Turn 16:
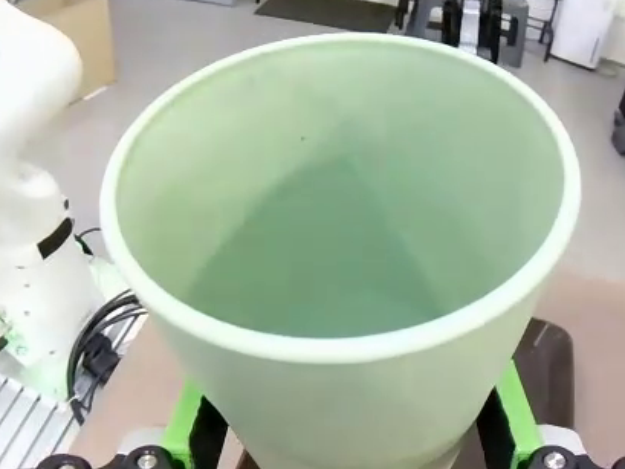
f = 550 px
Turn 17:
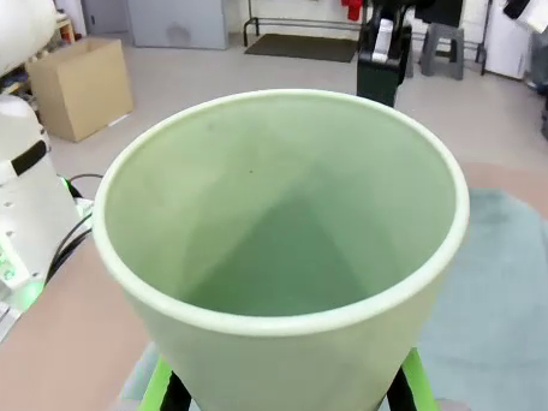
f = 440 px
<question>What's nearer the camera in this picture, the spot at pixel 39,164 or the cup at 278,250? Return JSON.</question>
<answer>{"answer": "cup at 278,250"}</answer>
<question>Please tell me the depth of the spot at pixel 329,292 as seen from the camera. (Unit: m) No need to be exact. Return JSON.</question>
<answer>{"answer_m": 0.15}</answer>
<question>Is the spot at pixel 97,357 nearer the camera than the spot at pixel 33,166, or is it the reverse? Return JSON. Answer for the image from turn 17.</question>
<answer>{"answer": "spot at pixel 97,357"}</answer>
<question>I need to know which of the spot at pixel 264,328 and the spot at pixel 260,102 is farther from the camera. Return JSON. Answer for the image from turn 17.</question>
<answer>{"answer": "spot at pixel 260,102"}</answer>
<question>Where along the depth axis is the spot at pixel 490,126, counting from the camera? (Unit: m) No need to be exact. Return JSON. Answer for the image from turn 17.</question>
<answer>{"answer_m": 2.43}</answer>
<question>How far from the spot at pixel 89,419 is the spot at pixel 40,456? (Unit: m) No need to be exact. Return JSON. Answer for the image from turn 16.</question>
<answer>{"answer_m": 0.18}</answer>
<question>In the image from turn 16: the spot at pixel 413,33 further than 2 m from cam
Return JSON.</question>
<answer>{"answer": true}</answer>
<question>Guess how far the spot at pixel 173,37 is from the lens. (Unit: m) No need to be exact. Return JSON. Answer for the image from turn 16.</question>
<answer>{"answer_m": 3.18}</answer>
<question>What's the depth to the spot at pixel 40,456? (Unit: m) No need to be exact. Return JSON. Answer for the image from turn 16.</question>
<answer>{"answer_m": 0.58}</answer>
